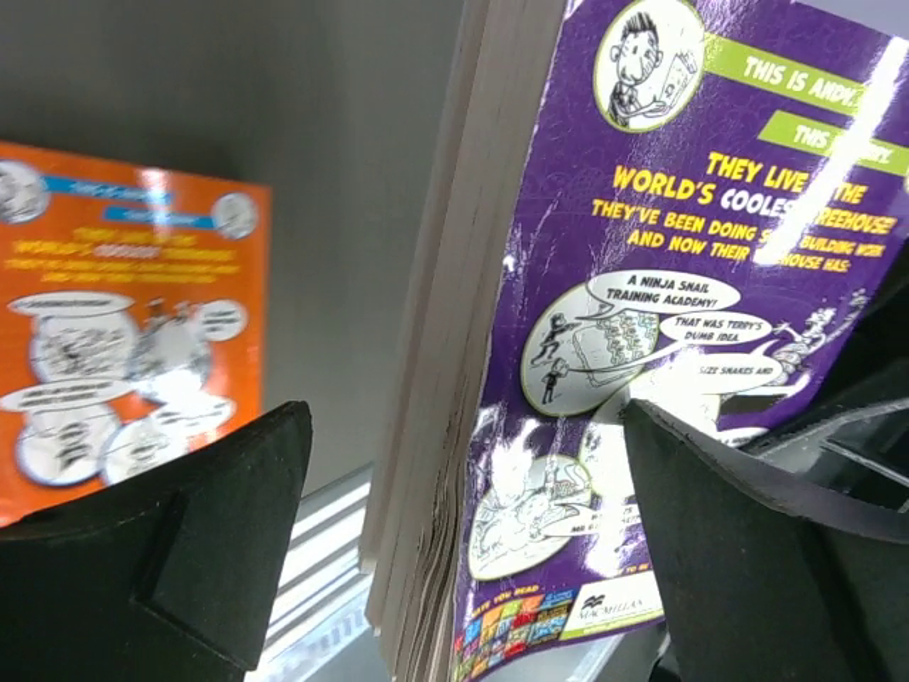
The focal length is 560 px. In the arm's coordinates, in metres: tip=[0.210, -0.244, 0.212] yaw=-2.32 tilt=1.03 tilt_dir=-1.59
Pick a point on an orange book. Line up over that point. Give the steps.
Orange book: pixel (114, 327)
Where the gripper would land: (170, 321)
Offset right in the image ≈ -0.025 m
Offset up in the image ≈ 0.002 m
Image right, in the arm's axes = (cos(yaw), sin(yaw)) = (cos(-2.32), sin(-2.32)) = (-0.681, -0.732)
Image up, in the arm's axes = (-sin(yaw), cos(yaw)) = (0.732, -0.681)
Move = offset right · image right + offset up · image up = -0.025 · (-0.681, -0.732) + 0.002 · (0.732, -0.681) = (0.018, 0.017) m
New position = tip + move = (0.210, -0.244) + (0.018, 0.017) = (0.228, -0.227) m
Length of the move = √(0.018² + 0.017²) = 0.025 m
Lined up before moving (within 0.02 m)? 0.025 ≥ 0.02, so no
